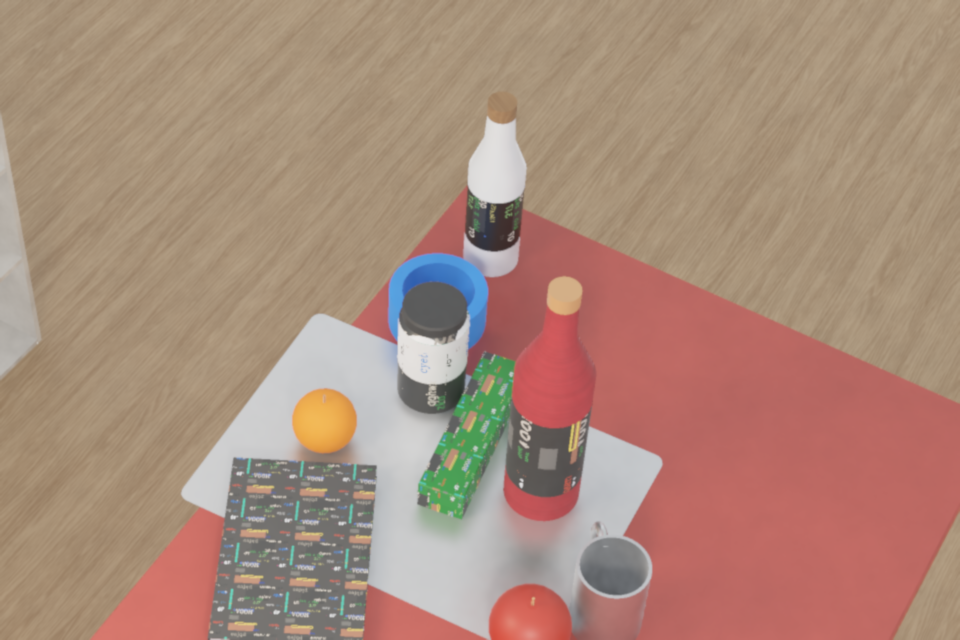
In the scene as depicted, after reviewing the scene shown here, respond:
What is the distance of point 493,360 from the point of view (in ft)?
6.841

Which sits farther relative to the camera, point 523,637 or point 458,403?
point 458,403

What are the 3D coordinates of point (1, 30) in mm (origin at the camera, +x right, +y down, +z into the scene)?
(-879, -532, 3746)

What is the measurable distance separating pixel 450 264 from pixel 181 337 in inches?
48.32

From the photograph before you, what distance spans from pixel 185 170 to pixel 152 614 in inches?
67.79

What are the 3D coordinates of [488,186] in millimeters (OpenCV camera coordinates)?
(9, -138, 2105)

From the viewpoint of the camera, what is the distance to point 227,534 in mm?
1951

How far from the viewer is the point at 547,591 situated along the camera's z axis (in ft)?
6.139

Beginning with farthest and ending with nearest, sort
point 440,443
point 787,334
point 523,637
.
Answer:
point 787,334, point 440,443, point 523,637

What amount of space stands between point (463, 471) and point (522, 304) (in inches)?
10.27

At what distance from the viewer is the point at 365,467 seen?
79.16 inches

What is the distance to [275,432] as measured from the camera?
6.748 ft

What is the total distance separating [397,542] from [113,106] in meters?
1.848

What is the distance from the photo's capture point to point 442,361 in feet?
6.602

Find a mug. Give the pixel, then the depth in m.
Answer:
(610, 576), 1.930 m

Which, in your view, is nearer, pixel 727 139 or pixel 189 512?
pixel 189 512

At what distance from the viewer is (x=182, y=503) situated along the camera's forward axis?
121.25 inches

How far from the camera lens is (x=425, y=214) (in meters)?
3.495
